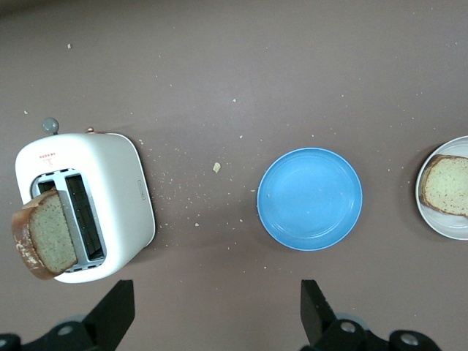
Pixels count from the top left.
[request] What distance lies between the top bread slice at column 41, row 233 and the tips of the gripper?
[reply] 12.0 in
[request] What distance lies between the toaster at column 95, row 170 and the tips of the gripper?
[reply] 12.3 in
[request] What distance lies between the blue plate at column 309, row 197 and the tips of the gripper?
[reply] 16.4 in
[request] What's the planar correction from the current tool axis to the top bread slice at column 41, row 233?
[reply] left: 9.3 in, then down: 0.9 in
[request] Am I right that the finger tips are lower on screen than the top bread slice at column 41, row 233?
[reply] yes
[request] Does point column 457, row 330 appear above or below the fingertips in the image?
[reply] below
